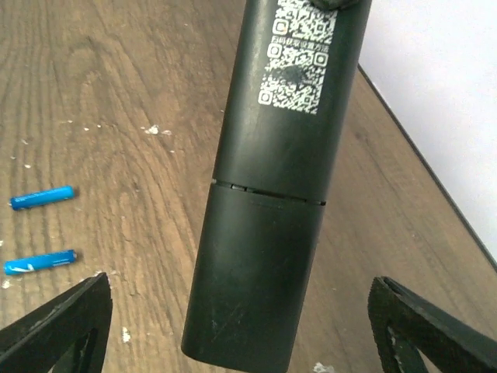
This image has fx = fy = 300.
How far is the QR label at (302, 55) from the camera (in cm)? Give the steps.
Real span: about 1.9 cm
Edges: (267, 49), (327, 60)
Span in pixels = sqrt((327 - 267)^2 + (60 - 49)^2) = 61 px
Distance from the camera = focal length * real span / span in pixels = 300 * 1.9 / 61 = 9.3 cm
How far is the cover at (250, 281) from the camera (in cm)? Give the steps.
Real span: about 3.9 cm
Edges: (195, 271), (304, 292)
Span in pixels = sqrt((304 - 195)^2 + (292 - 271)^2) = 111 px
Distance from the camera = focal length * real span / span in pixels = 300 * 3.9 / 111 = 10.5 cm
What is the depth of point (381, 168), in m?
0.41
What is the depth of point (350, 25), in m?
0.10
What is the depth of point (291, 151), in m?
0.10
